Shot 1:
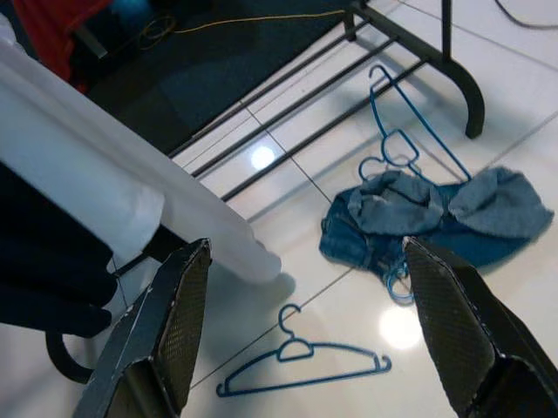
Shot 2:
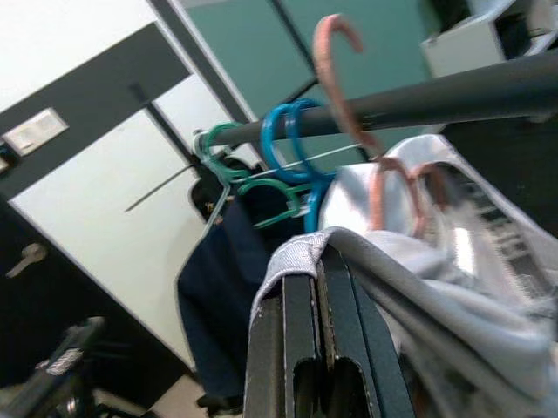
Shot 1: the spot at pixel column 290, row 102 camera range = 1018 mm
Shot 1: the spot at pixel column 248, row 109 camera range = 1072 mm
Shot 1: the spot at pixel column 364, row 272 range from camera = 715 mm
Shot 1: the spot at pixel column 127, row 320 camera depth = 76 mm
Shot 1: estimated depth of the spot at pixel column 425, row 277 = 99 mm
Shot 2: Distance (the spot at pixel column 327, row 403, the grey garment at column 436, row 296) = 50 mm
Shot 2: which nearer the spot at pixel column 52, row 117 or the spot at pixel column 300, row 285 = the spot at pixel column 300, row 285
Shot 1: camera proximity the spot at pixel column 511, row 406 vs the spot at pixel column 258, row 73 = the spot at pixel column 511, row 406
